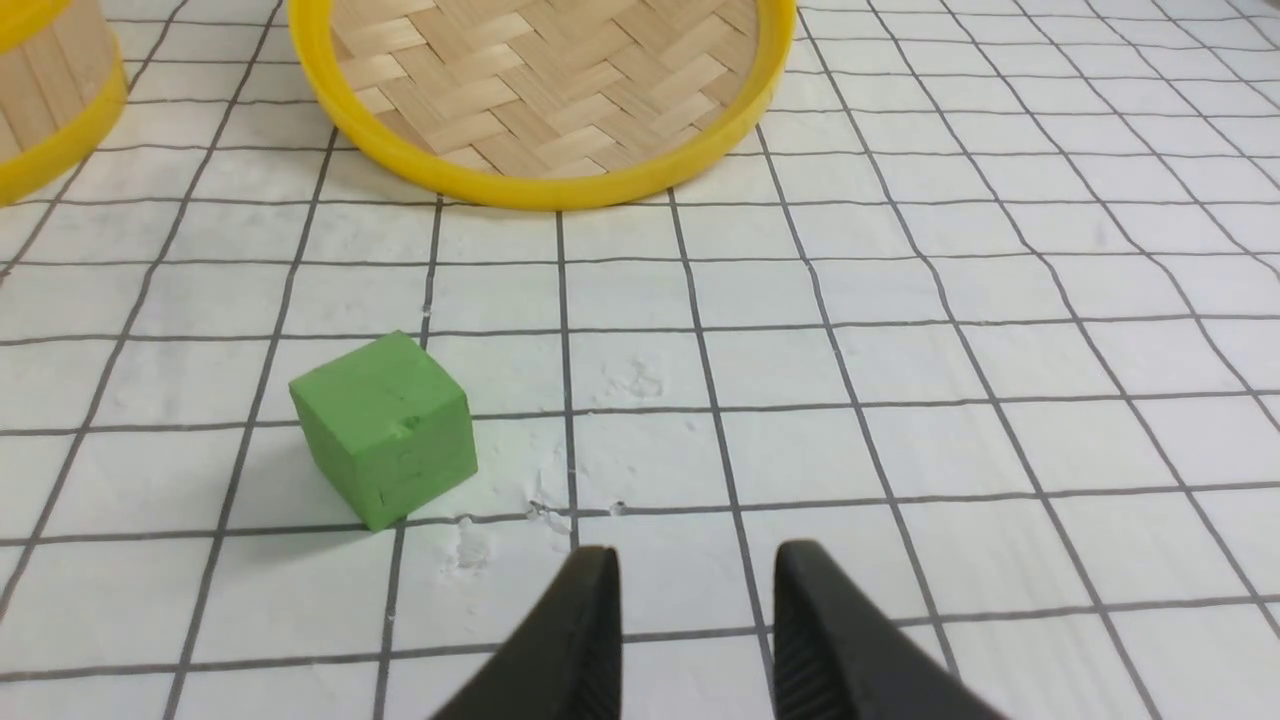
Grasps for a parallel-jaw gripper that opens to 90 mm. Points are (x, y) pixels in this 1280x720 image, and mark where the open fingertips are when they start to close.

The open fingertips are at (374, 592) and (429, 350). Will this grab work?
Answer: Yes

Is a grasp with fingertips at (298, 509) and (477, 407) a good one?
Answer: Yes

